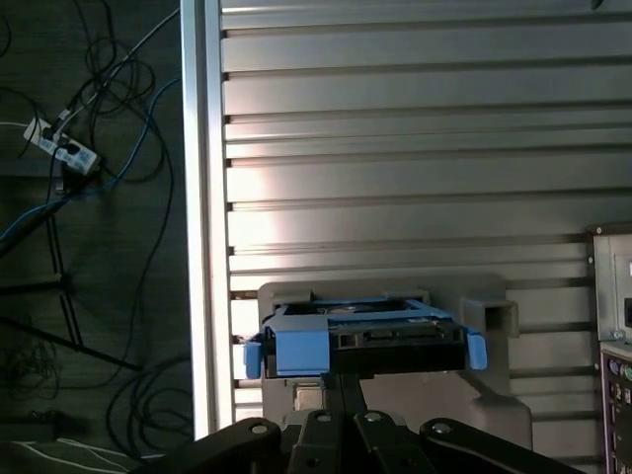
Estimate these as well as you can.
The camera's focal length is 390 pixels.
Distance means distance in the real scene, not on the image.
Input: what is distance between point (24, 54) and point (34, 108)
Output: That's roughly 0.166m.
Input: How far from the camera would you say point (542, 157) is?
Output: It's about 0.351m away.
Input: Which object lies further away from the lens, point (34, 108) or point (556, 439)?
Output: point (34, 108)
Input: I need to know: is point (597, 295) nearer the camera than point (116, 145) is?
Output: yes
